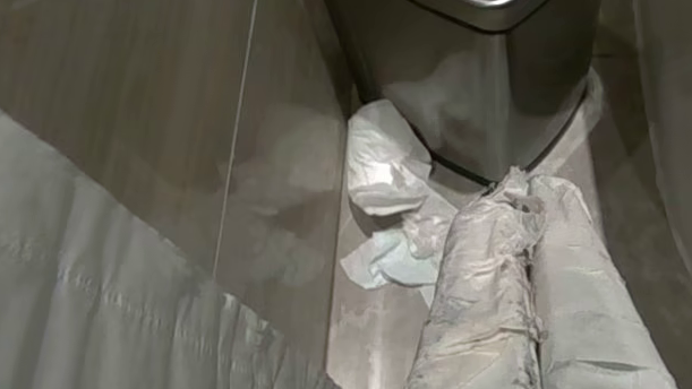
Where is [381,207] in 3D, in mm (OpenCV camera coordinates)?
(37, 13, 732)

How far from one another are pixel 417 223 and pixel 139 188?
38.8cm

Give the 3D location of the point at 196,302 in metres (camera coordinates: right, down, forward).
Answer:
(-0.047, 0.035, 0.242)

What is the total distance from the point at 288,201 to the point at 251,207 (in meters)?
0.080

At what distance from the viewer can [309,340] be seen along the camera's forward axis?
2.218 feet

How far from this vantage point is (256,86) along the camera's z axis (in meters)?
0.566

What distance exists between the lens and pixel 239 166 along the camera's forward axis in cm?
53.0

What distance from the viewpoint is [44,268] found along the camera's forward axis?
0.549ft

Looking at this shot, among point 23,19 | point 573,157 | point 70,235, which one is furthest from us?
point 573,157

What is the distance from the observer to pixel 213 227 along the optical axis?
1.614ft

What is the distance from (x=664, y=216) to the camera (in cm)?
73.0

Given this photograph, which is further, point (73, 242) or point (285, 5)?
point (285, 5)

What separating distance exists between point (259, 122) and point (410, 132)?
0.237 meters

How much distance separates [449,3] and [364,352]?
36.0 centimetres

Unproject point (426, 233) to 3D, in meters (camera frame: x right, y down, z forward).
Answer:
(0.082, 0.039, 0.738)

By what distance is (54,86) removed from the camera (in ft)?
1.092

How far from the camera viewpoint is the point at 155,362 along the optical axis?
0.211m

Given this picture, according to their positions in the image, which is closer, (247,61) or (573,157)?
(247,61)

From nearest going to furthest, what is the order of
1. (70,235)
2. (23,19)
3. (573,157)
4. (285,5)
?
1. (70,235)
2. (23,19)
3. (285,5)
4. (573,157)

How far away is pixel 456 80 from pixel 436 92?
41 millimetres

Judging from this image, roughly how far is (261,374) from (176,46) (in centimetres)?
21.7

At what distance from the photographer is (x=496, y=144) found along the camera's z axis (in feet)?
2.247

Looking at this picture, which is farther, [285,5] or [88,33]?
[285,5]
